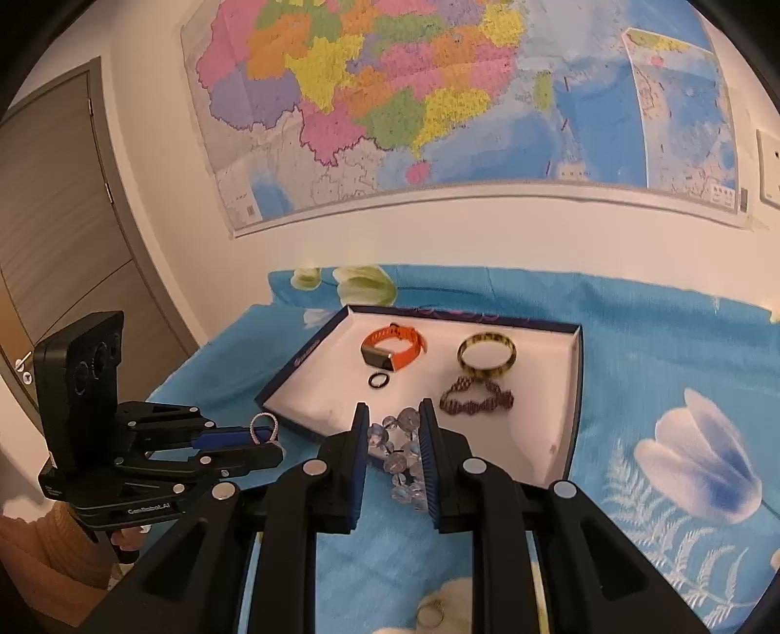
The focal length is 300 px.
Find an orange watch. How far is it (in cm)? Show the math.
Pixel: (378, 357)
Opposite edges: (367, 363), (416, 330)
Apparent span = sqrt((416 - 367)**2 + (363 - 330)**2) = 59 px
True span ~ 6.6 cm
Distance = focal length * true span / apparent span = 300 * 6.6 / 59 = 33.6 cm
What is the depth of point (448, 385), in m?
0.281
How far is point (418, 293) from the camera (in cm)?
41.8
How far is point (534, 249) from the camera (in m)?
0.320
